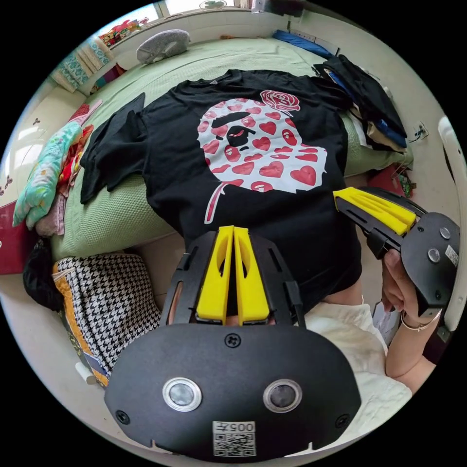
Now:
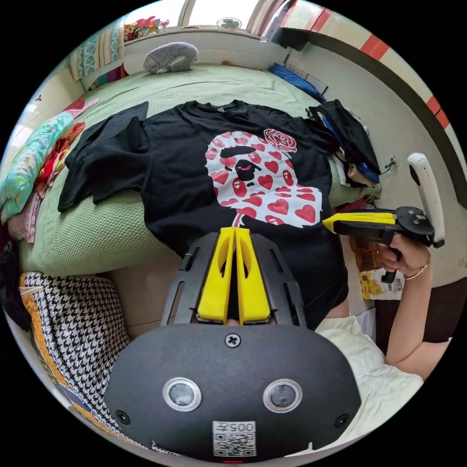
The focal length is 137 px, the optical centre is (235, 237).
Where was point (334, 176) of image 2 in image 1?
[351, 135]
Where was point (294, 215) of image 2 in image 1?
[289, 178]
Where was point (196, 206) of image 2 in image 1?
[189, 178]
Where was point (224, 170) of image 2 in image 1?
[216, 140]
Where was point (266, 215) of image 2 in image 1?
[255, 181]
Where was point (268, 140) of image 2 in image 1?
[266, 102]
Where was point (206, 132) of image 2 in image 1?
[199, 107]
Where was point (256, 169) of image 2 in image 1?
[250, 133]
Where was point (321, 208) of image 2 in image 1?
[324, 169]
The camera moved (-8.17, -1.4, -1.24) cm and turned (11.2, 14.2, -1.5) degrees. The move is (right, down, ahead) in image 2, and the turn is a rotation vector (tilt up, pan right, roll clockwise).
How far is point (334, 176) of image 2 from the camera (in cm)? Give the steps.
Match in image 1: (351, 135)
Lens distortion: too large to triangulate
Depth by eye ≈ 38.8 cm
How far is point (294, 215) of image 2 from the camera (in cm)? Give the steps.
Match in image 1: (289, 178)
Lens distortion: too large to triangulate
Depth by eye ≈ 24.8 cm
